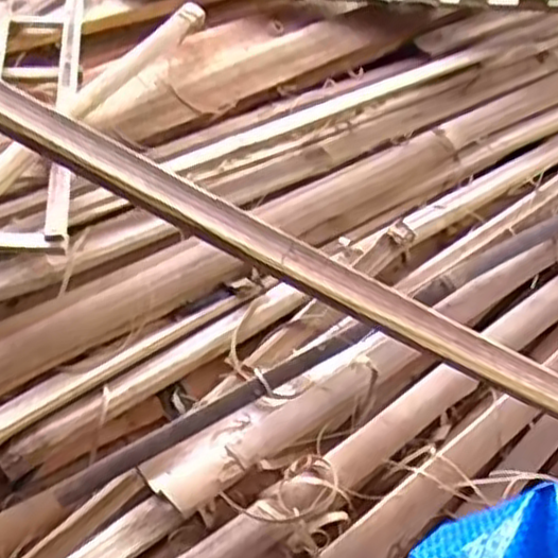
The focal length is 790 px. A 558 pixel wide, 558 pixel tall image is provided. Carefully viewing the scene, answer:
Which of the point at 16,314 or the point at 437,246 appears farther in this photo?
the point at 437,246

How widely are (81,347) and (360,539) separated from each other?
0.262 m

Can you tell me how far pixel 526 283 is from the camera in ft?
2.200

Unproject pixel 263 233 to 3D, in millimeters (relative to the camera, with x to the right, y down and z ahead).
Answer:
(-6, -17, 313)

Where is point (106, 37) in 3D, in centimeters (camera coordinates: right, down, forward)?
(-17.0, -23.8, 82.3)

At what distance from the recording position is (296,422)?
58.3cm

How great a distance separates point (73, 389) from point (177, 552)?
142 mm

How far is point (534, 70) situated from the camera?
81.1cm

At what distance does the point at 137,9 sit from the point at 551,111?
1.388 ft

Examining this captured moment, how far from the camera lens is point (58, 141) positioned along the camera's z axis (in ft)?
0.961

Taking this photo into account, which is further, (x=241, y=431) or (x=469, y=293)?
(x=469, y=293)

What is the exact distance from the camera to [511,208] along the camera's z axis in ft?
2.351

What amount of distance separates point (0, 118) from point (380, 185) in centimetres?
45.6

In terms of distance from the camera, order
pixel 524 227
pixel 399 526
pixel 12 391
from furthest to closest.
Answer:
1. pixel 524 227
2. pixel 12 391
3. pixel 399 526

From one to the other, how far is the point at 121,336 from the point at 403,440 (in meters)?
0.237

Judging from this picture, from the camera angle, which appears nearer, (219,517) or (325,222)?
(219,517)

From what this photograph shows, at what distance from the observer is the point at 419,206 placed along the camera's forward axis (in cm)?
71.5

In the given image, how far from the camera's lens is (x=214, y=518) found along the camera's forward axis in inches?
21.70

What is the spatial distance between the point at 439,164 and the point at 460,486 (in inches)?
12.03

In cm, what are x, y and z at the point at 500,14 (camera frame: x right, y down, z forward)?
(21.3, -25.3, 78.0)

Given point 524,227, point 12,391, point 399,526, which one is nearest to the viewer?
point 399,526

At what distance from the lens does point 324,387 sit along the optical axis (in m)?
0.596

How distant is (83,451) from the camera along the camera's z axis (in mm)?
580
